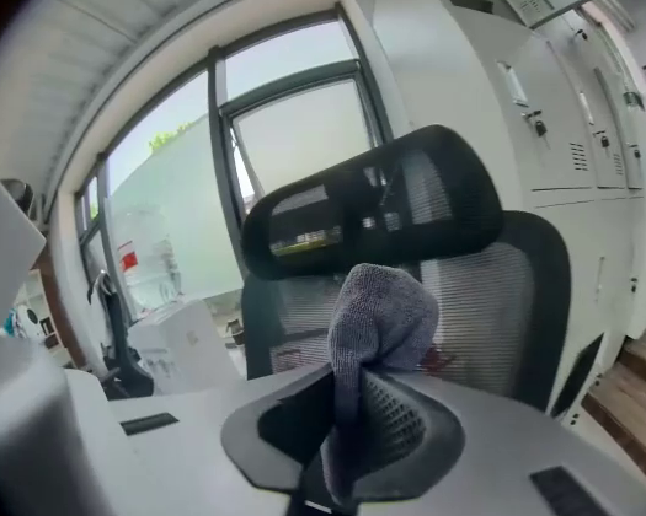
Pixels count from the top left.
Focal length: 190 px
### depth from camera for the grey cloth seen at (374, 324)
Use centimetres.
Approximately 9.1 centimetres.

### Which is closer: the spot at (469, 259), the spot at (471, 200)?
Closer: the spot at (471, 200)

### Between the spot at (514, 227) and the spot at (276, 363), which is nearer the lens?
Should be the spot at (514, 227).

### What is the distance between the camera and the spot at (259, 148), in centimetres?
The depth is 115.5 centimetres.

